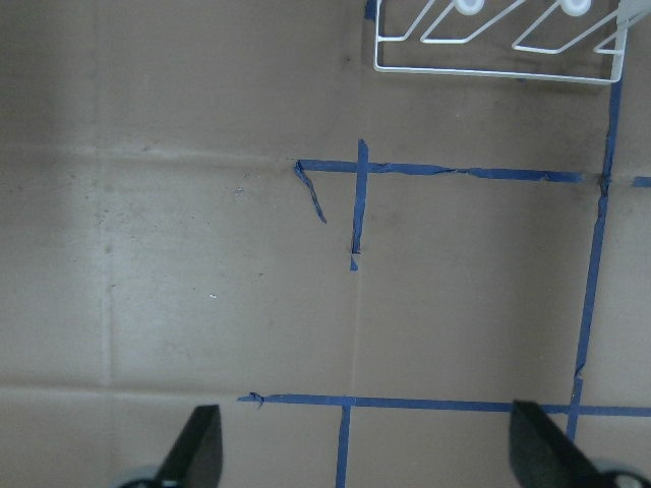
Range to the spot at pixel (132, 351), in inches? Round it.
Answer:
I'd say 19 in.
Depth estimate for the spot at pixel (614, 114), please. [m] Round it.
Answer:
Looks like 0.45 m.
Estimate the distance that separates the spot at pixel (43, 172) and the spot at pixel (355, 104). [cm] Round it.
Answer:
That's roughly 31 cm.
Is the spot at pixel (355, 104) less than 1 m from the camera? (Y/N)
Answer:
Y.
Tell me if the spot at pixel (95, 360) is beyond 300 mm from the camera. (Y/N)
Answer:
Y.
